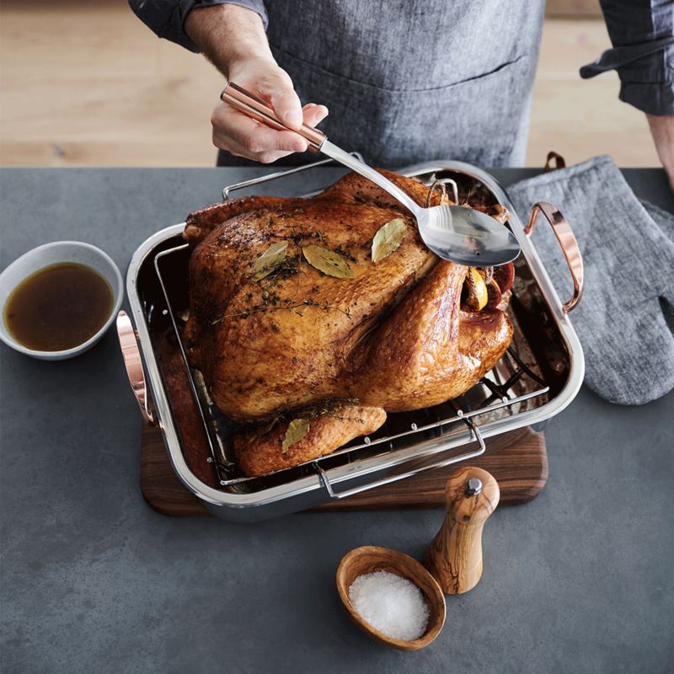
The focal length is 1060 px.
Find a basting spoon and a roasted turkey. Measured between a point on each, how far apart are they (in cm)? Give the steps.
Basting spoon: pixel (432, 221), depth ≈ 93.5 cm
Roasted turkey: pixel (333, 318), depth ≈ 90.3 cm
Difference in the image plane ≈ 12.2 cm
Depth difference = 93.5 − 90.3 = 3.2 cm
Total distance = √(difference in the image plane² + depth difference²) = √(12.2² + 3.2²) = 12.6 cm
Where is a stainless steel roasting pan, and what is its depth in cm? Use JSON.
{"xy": [404, 433], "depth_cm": 93.6}
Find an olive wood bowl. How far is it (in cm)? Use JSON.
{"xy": [398, 568], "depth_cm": 93.9}
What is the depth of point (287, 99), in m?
0.906
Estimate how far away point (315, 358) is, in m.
0.909
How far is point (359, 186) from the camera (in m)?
0.980
